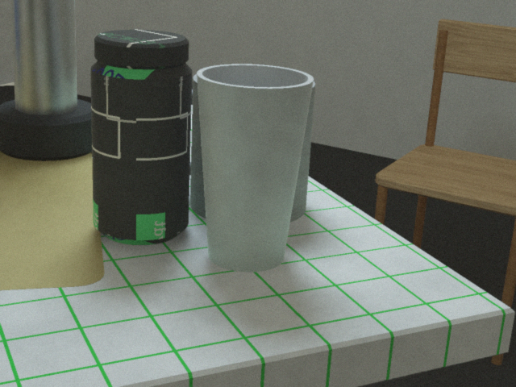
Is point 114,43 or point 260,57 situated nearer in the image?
point 114,43

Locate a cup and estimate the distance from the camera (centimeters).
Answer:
(251,160), 46.1 centimeters

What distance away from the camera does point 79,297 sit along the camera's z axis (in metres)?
0.449

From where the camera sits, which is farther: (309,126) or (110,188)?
(309,126)

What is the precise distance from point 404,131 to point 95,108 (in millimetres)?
3547

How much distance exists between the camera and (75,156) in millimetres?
678

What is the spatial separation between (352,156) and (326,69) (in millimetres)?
449

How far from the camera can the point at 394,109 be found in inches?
155.02

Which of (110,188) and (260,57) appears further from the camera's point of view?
(260,57)

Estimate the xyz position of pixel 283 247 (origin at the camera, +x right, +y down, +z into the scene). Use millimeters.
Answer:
(15, 33, 500)

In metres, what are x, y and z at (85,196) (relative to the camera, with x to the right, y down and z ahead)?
(-0.126, 0.002, 0.598)

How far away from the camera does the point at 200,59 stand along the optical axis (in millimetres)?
4421

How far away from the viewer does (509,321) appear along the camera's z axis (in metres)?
0.465

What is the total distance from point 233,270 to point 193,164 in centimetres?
10.8

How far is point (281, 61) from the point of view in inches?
164.40

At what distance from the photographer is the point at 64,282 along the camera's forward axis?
0.465 meters

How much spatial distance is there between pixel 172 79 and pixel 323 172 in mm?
3288

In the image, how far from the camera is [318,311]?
0.448 metres
